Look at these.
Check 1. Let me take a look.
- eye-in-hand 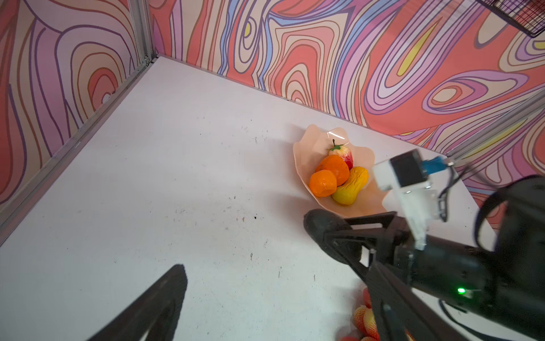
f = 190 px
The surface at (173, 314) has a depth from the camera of 3.3 inches.
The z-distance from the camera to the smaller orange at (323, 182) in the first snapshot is 15.6 inches.
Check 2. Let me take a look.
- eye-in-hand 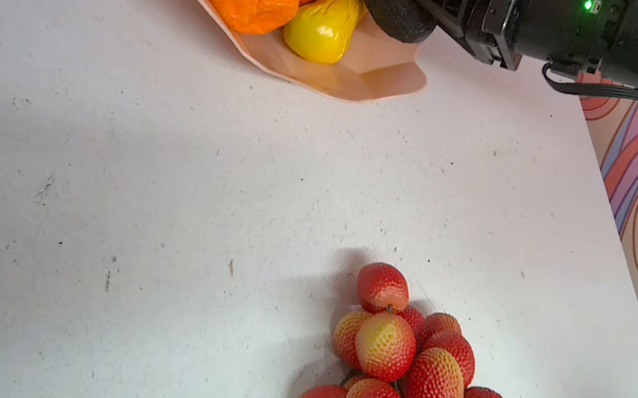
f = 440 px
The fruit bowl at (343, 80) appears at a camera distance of 13.8 inches.
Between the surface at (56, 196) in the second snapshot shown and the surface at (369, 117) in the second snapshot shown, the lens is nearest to the surface at (56, 196) in the second snapshot shown.
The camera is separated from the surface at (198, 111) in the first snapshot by 18.9 inches.
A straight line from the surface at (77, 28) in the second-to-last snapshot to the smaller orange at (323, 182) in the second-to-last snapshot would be 21.1 inches long.
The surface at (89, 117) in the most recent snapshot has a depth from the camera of 10.3 inches.
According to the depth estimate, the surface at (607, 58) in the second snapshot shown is 9.9 inches from the camera.
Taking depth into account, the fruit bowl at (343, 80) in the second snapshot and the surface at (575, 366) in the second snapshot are 16.2 inches apart.
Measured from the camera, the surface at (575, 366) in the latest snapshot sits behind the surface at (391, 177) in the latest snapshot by 3.7 inches.
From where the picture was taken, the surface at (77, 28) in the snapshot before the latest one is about 13.8 inches away.
